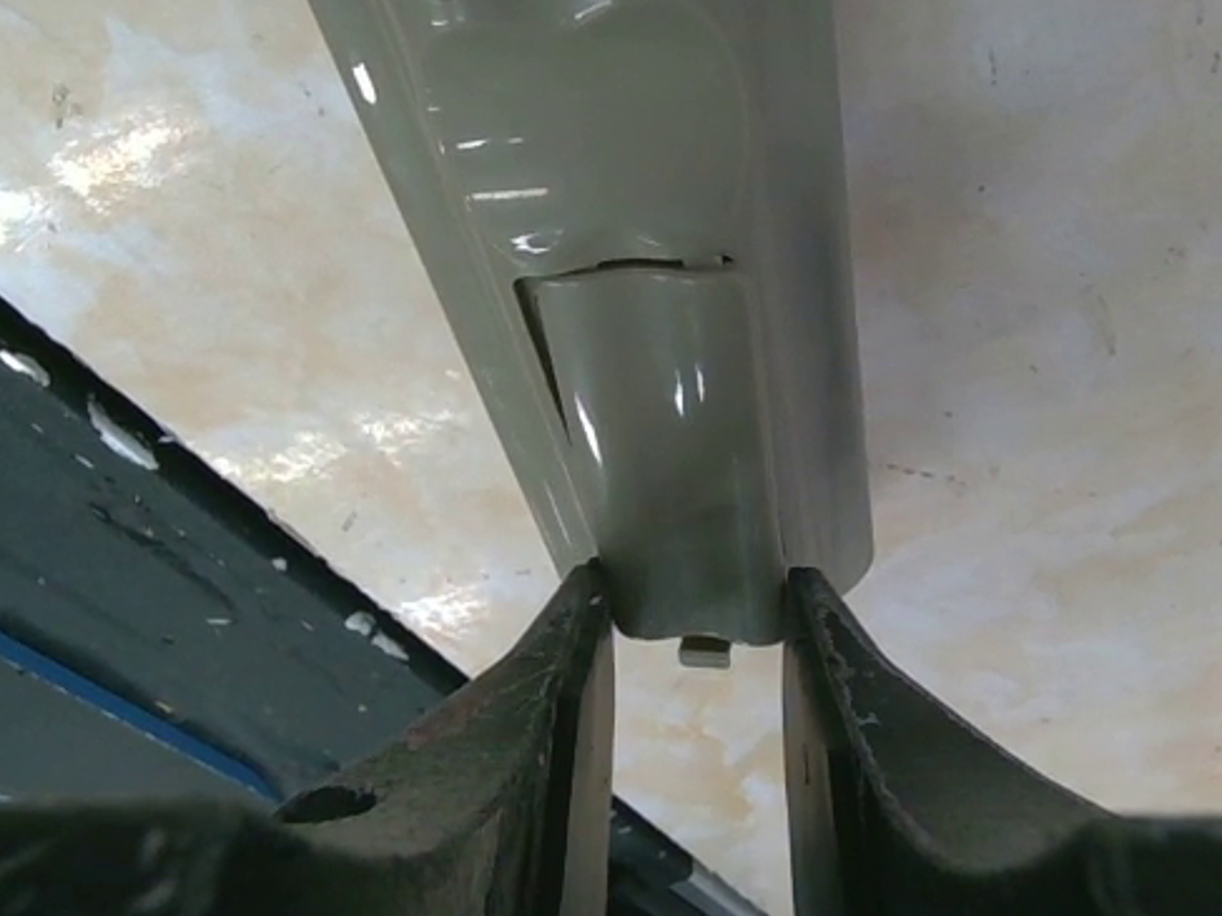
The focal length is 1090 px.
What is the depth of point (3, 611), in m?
0.20
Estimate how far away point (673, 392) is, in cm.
12.5
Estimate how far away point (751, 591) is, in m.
0.14
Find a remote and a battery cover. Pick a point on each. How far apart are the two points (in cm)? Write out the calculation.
Remote: at (598, 69), depth ≈ 10.1 cm
Battery cover: at (663, 447), depth ≈ 12.9 cm
Difference across the image ≈ 3.6 cm
Depth difference = 12.9 - 10.1 = 2.8 cm
Distance = sqrt(difference across the image^2 + depth difference^2) = sqrt(3.6^2 + 2.8^2) = 4.6 cm
